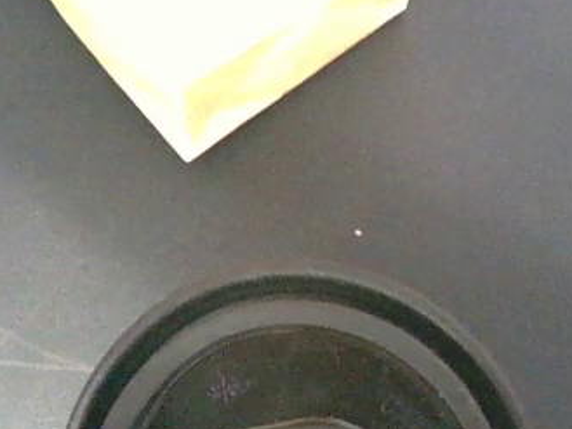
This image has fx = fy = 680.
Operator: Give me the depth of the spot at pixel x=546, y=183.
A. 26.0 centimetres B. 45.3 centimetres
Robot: A
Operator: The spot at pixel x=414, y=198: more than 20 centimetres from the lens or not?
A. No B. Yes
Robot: B
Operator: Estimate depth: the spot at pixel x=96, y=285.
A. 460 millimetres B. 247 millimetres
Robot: B
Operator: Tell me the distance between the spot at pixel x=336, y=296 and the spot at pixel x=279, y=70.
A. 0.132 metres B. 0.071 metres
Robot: A
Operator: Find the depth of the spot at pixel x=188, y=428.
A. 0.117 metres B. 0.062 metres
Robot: A
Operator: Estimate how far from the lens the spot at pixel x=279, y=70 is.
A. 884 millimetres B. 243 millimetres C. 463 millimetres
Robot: B
